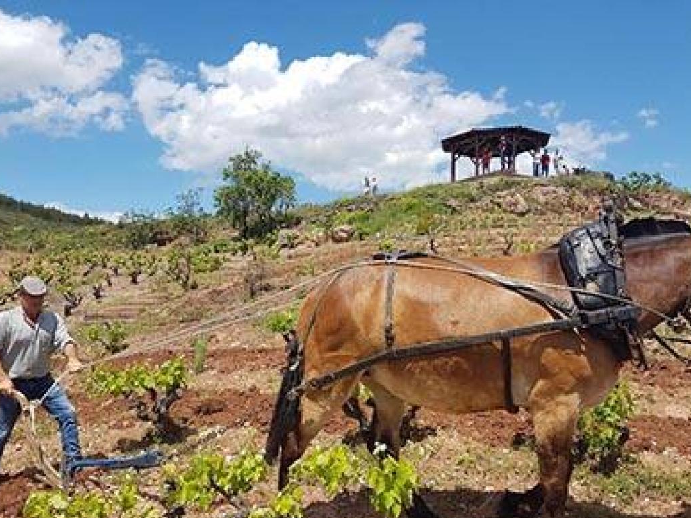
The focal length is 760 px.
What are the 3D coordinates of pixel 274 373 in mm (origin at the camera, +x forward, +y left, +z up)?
(11441, 1072, -1727)

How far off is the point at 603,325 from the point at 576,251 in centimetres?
51

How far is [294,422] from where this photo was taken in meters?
5.58

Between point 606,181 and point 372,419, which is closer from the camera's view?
point 372,419

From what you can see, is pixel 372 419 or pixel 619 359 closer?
pixel 619 359

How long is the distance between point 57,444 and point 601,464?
19.9 ft

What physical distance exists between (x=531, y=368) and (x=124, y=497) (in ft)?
8.45

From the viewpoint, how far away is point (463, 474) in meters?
7.00

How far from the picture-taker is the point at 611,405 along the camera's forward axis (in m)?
6.95

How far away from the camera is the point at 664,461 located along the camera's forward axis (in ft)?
23.3

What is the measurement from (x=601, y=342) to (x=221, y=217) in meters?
39.1

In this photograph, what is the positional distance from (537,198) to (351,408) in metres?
29.8

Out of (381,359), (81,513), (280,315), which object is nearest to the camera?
(81,513)

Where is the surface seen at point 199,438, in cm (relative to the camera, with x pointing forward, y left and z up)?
(826, 158, -194)

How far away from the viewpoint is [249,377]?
11528 millimetres

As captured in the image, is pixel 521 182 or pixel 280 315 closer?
pixel 280 315

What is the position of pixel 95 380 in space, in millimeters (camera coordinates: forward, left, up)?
(9298, 3035, -1477)

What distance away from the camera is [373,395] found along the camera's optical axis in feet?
19.8

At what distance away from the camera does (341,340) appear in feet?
17.6

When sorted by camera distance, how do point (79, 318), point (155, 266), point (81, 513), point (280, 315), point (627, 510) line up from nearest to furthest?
point (81, 513) < point (627, 510) < point (280, 315) < point (79, 318) < point (155, 266)

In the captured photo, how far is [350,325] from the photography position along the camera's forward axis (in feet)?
17.4

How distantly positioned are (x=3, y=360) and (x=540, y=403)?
460 cm

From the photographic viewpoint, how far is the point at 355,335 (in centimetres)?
529
